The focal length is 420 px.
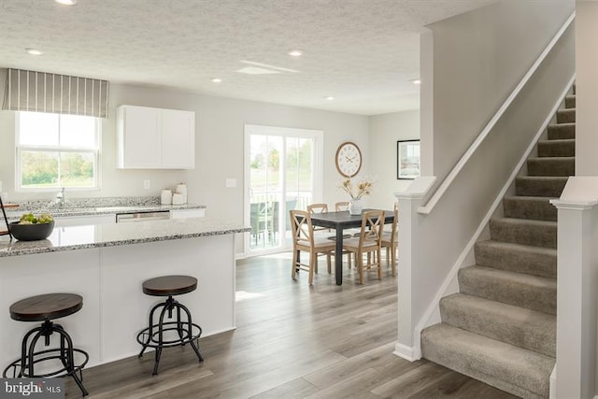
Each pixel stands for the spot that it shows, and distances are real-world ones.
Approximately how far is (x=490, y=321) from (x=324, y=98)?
4272 mm

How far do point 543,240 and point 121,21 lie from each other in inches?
144

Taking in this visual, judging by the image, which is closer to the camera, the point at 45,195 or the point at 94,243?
the point at 94,243

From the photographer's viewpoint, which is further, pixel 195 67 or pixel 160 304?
pixel 195 67

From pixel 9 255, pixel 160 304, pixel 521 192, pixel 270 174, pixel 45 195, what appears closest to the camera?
pixel 9 255

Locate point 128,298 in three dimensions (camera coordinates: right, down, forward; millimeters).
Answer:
(-1252, 727, 3105)

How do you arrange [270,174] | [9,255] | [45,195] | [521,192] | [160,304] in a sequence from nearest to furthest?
[9,255], [160,304], [521,192], [45,195], [270,174]

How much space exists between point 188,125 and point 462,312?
161 inches

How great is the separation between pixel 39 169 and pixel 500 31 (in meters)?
5.15

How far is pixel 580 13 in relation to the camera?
2744 millimetres

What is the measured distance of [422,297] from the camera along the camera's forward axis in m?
3.17

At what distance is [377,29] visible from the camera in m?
3.32

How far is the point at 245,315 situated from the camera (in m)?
3.99

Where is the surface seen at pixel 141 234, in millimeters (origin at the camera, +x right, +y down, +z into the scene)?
(-1151, 253, 3092)

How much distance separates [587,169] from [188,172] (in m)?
4.80

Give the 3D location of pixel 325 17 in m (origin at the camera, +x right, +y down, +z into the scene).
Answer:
(0.19, -1.32, 3.05)

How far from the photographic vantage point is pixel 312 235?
205 inches

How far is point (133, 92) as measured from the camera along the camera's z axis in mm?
5496

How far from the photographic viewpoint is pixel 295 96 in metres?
6.24

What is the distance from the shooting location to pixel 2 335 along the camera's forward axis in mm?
2604

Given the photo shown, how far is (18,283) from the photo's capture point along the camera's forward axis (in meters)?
2.65

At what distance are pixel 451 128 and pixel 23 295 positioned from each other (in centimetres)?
325

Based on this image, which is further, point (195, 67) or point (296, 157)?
point (296, 157)
